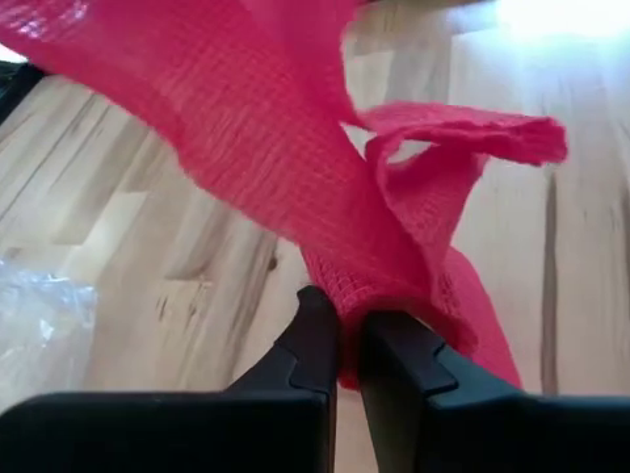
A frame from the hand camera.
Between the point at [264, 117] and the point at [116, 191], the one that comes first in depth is the point at [264, 117].
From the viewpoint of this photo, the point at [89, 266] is 30.5 centimeters away.
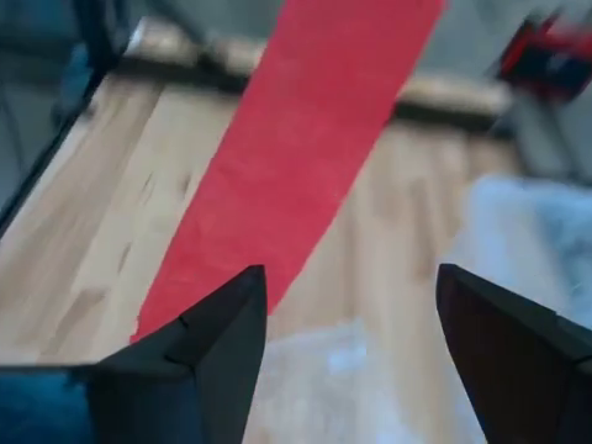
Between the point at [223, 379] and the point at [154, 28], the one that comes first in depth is the point at [223, 379].
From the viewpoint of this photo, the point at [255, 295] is 8.9 centimeters away.
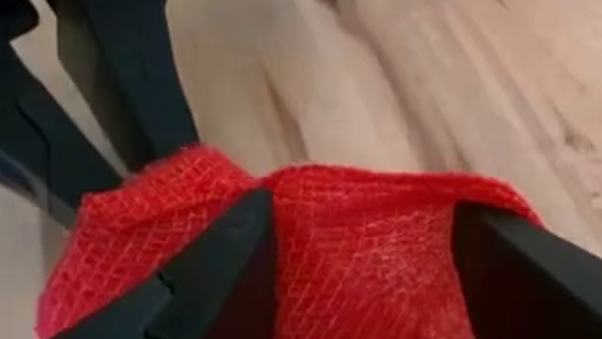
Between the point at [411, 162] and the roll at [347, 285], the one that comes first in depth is the roll at [347, 285].
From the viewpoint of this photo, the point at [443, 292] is 10.0 centimeters away.
